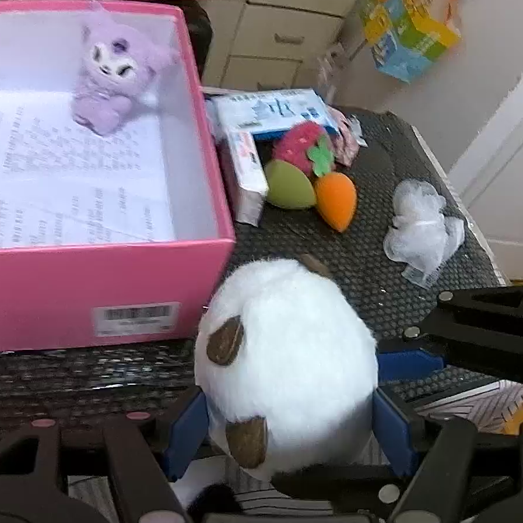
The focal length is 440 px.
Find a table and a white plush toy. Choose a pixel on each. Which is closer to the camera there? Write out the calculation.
Table: at (362, 279), depth ≈ 38.3 cm
White plush toy: at (287, 367), depth ≈ 13.8 cm
Comparison: 13.8 < 38.3
Answer: white plush toy
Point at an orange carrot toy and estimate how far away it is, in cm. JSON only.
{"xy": [336, 202], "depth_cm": 38.7}
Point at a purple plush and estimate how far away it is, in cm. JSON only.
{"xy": [117, 74], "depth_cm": 32.1}
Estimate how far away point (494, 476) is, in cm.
8.6
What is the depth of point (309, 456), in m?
0.139
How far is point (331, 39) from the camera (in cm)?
124.8
